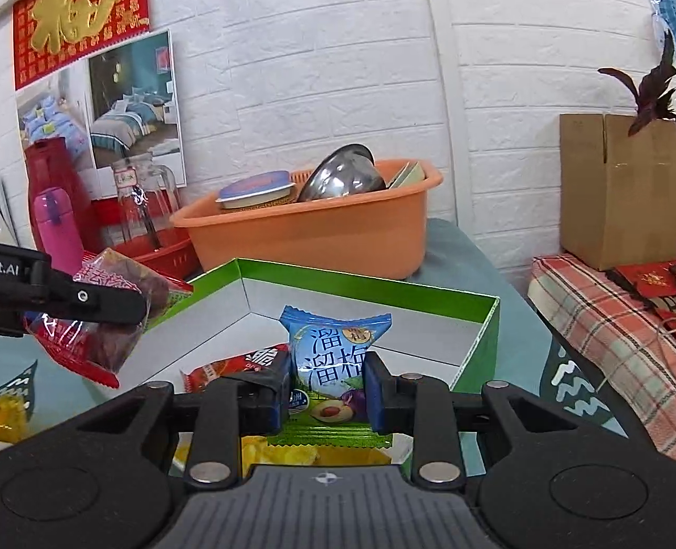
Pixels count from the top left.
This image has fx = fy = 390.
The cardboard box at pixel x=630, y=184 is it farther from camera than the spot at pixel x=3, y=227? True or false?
false
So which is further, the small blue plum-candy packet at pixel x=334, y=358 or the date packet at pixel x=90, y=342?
the date packet
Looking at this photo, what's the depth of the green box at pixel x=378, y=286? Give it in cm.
roughly 31.0 centimetres
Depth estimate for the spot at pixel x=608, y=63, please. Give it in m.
roughly 0.523 metres
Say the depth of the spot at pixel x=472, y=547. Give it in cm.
roughly 4.0 centimetres
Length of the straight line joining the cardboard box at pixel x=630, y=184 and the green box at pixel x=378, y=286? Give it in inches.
roughly 18.5 inches
